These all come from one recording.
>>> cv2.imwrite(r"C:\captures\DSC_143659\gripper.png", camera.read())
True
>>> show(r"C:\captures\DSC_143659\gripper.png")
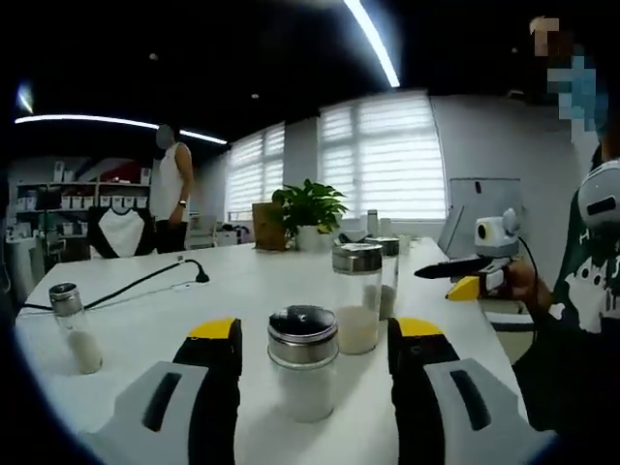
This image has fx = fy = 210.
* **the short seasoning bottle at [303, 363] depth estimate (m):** 0.1
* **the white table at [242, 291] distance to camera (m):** 0.4
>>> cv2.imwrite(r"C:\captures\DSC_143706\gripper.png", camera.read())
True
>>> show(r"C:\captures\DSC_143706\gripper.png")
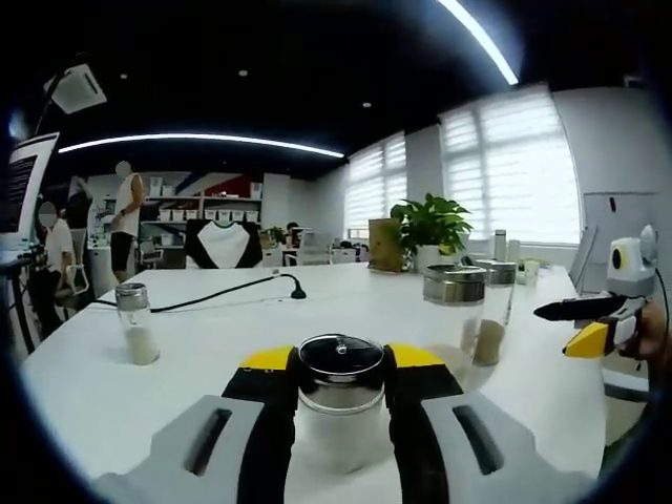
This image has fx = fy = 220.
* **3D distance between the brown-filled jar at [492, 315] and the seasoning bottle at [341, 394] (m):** 0.2
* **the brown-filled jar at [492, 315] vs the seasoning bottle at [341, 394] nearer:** seasoning bottle
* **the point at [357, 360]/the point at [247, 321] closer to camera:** point at [357, 360]
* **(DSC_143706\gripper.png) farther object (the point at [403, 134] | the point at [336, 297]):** point at [403, 134]
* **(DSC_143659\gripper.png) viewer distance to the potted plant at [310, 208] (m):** 1.0
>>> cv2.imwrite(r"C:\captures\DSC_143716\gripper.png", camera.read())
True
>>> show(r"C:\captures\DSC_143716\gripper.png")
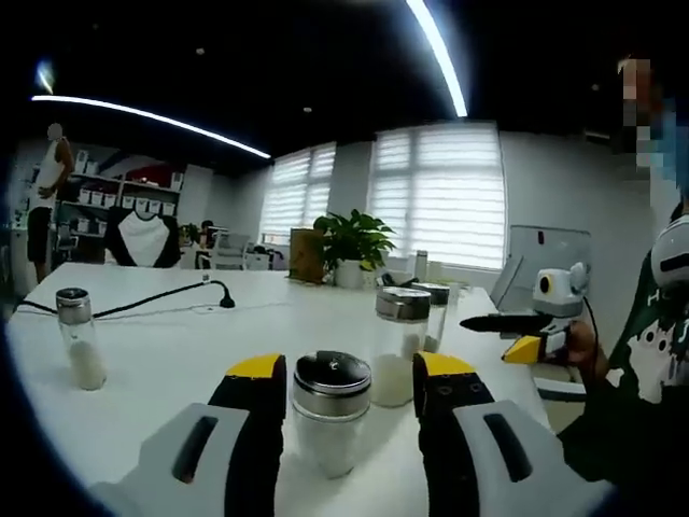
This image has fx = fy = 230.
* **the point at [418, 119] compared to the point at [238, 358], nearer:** point at [238, 358]
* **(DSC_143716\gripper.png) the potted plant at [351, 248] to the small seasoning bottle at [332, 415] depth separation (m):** 0.9
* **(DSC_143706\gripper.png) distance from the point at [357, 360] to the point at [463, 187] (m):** 2.7
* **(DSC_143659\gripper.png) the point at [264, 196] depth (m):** 3.4
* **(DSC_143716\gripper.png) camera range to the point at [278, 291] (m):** 0.7
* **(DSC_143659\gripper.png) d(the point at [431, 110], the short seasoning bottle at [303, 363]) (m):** 2.8
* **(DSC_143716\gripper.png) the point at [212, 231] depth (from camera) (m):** 2.8
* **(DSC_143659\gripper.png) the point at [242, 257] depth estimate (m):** 0.8
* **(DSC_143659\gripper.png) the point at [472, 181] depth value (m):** 1.5
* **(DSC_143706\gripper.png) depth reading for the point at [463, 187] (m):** 2.3
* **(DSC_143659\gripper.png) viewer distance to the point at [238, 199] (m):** 3.8
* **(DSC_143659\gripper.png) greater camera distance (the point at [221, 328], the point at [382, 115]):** point at [382, 115]
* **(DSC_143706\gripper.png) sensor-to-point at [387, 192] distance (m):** 3.4
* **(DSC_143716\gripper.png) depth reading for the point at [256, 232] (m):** 4.1
